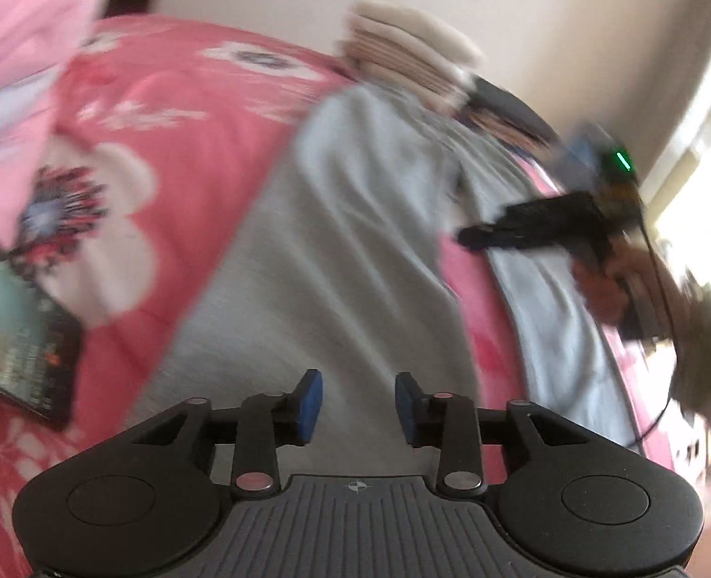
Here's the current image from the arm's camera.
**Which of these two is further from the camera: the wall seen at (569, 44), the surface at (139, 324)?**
the wall seen at (569, 44)

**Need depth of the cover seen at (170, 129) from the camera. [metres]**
0.308 metres

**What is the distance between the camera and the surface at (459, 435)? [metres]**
0.078 metres

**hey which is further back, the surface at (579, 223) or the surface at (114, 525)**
the surface at (579, 223)

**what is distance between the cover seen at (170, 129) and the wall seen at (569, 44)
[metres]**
1.917 metres

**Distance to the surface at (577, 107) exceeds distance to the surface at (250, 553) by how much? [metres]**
1.404 metres

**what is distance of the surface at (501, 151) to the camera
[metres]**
0.675 metres

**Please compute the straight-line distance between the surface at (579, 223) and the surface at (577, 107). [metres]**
1.844 metres

